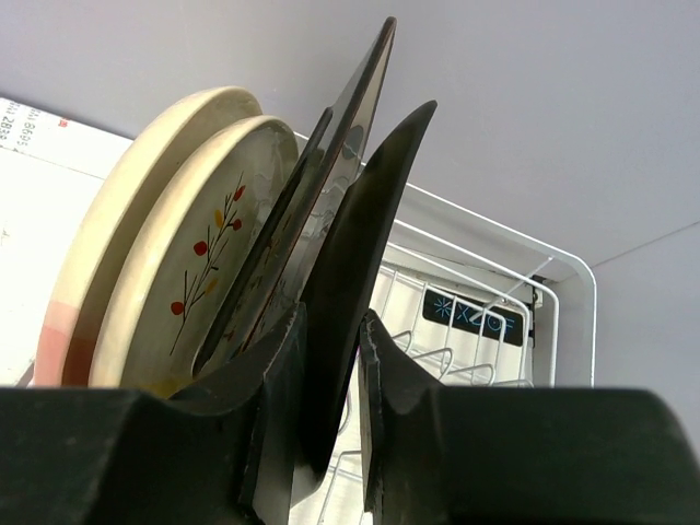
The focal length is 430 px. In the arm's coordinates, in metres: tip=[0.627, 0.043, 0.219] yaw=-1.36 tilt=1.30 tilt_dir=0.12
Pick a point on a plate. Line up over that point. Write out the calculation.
Plate: at (147, 166)
Spot straight below the gripper: (332, 316)
Error right in the picture ≈ -0.065 m
Error up in the picture ≈ 0.037 m
Picture right, in the arm's axes = (cos(yaw), sin(yaw)) = (cos(-1.36), sin(-1.36)) = (0.209, -0.978)
Picture up, in the arm's axes = (-sin(yaw), cos(yaw)) = (0.978, 0.209)
Move = error right × picture right + error up × picture up = -0.065 × (0.209, -0.978) + 0.037 × (0.978, 0.209) = (0.023, 0.071) m
New position = tip + move = (0.627, 0.043) + (0.023, 0.071) = (0.650, 0.114) m
Length of the move = √(0.023² + 0.071²) = 0.075 m
Lined up before the move (within 0.02 m)? 0.075 ≥ 0.02, so no
